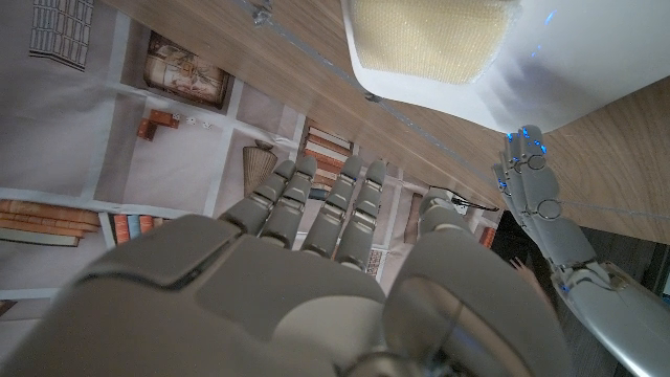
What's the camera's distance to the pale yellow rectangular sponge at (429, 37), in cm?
approx. 17.0 cm
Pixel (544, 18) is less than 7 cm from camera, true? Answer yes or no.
no
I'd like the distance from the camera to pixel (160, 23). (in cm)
approx. 37.1 cm
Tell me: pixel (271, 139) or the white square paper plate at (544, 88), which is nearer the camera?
the white square paper plate at (544, 88)
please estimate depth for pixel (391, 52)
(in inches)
approx. 7.7 in
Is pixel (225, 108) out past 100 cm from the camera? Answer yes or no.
no
